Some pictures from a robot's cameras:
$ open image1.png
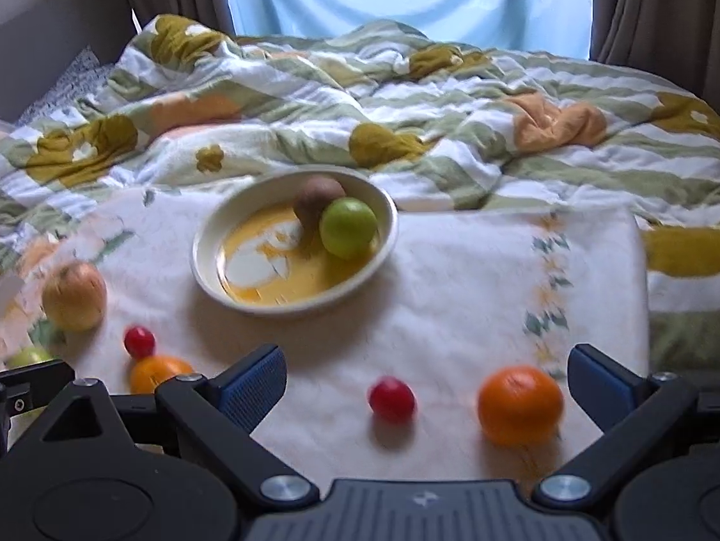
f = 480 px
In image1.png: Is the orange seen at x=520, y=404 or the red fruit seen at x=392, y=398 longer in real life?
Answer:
the orange
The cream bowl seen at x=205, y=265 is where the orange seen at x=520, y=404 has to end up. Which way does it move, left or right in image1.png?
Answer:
left
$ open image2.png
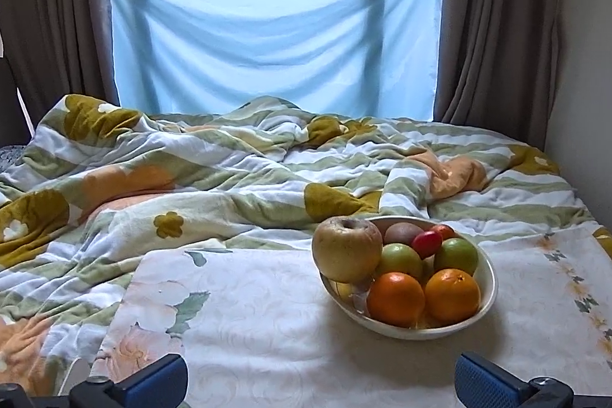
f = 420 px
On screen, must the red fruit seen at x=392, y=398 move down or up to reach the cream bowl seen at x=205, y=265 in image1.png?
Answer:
up
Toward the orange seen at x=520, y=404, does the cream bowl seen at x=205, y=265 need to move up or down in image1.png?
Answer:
down
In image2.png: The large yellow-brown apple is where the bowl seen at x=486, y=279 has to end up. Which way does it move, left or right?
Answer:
left
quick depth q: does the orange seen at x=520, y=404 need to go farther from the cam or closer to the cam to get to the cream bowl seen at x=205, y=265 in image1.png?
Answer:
farther
